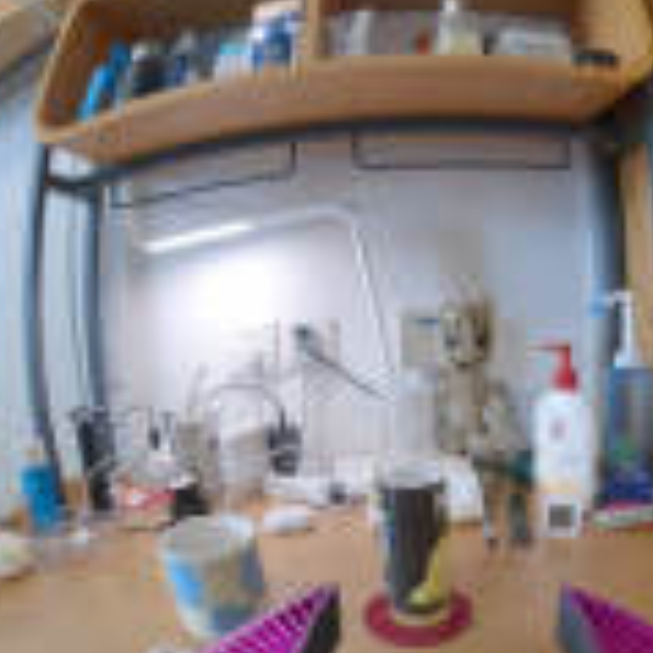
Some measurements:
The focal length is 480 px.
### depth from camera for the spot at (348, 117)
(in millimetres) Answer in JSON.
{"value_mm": 618}

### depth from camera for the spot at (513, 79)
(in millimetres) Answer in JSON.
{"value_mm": 479}

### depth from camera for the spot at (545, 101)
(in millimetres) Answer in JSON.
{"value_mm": 528}

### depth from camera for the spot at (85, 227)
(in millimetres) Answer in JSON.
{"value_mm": 773}

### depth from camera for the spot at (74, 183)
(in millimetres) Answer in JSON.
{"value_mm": 674}

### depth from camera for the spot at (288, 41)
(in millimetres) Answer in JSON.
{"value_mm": 517}

